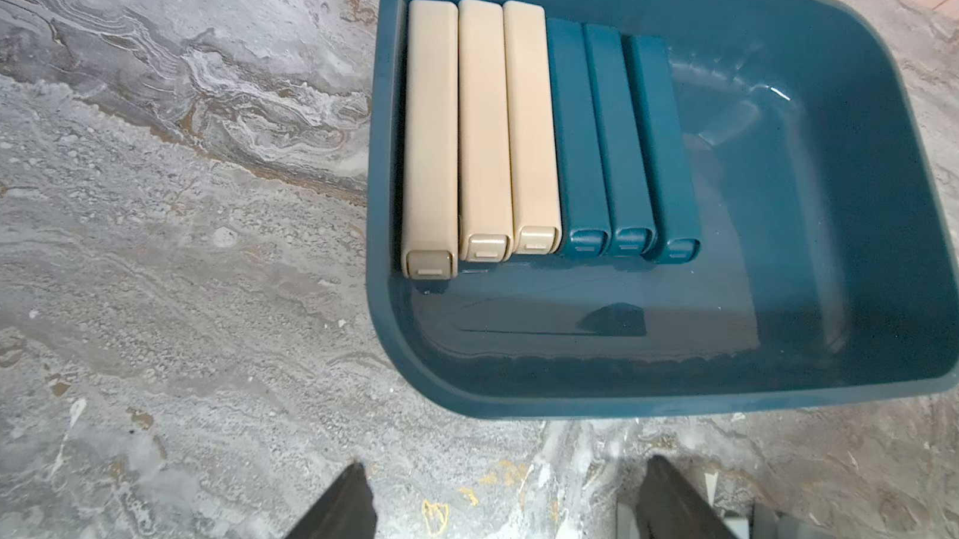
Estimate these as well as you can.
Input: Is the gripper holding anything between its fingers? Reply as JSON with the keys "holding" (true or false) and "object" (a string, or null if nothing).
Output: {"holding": false, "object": null}
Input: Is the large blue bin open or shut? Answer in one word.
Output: Open
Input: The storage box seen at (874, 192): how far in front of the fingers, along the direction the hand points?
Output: 20.2 centimetres.
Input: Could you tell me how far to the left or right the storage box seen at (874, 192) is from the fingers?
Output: Right by 25.5 centimetres.
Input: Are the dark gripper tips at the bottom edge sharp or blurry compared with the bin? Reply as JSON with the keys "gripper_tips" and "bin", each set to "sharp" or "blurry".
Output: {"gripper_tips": "blurry", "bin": "sharp"}
